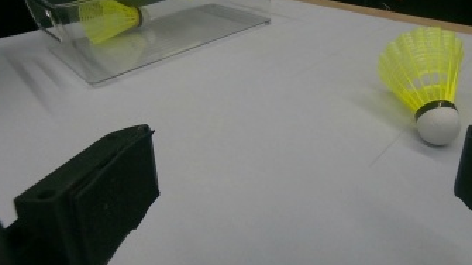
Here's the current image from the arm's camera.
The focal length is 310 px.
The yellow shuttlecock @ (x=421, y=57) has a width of 5.1 cm.
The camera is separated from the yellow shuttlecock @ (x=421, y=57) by 22.0 cm.
